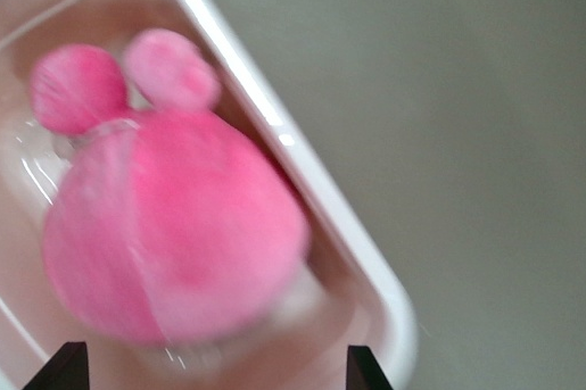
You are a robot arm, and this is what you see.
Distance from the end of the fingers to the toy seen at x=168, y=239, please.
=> 8.8cm.
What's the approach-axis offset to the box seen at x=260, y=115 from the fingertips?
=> 10.5cm.
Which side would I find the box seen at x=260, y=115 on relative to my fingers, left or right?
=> Right.
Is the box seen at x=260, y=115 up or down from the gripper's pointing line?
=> Up.
